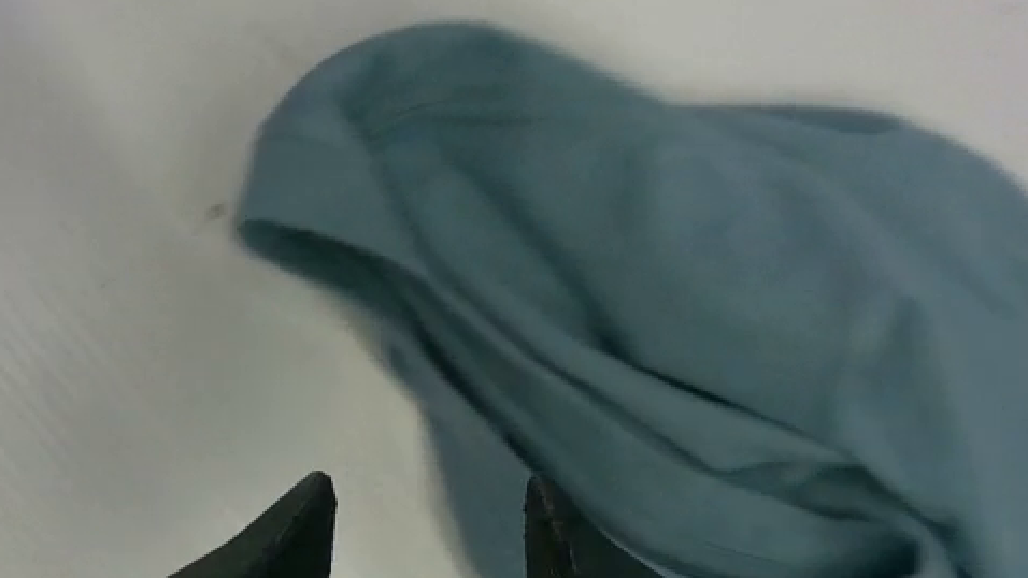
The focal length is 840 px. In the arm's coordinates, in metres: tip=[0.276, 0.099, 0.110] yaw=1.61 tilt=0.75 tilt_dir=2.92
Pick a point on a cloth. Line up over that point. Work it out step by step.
Cloth: pixel (792, 340)
Where the gripper would land: (349, 439)
Error right in the image ≈ 0.104 m
Error up in the image ≈ 0.032 m
Image right, in the arm's axes = (cos(yaw), sin(yaw)) = (cos(1.61), sin(1.61)) = (-0.039, 0.999)
Image up, in the arm's axes = (-sin(yaw), cos(yaw)) = (-0.999, -0.039)
Move = error right · image right + error up · image up = 0.104 · (-0.039, 0.999) + 0.032 · (-0.999, -0.039) = (-0.036, 0.103) m
New position = tip + move = (0.276, 0.099) + (-0.036, 0.103) = (0.240, 0.202) m
Length of the move = √((-0.036)² + 0.103²) = 0.109 m
Lined up already (within 0.02 m)? 0.109 ≥ 0.02, so no
